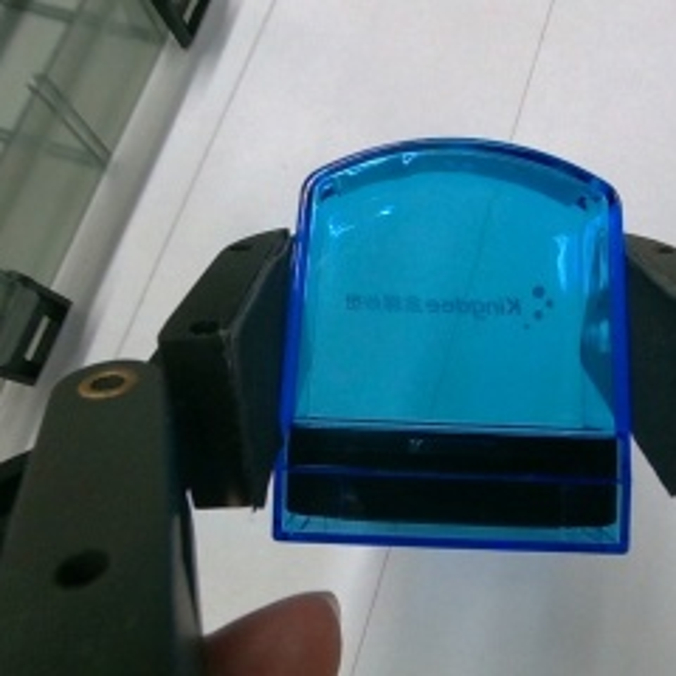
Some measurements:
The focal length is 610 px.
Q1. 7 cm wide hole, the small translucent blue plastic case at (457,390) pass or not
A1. Yes

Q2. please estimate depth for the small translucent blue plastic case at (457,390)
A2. 0.086 m

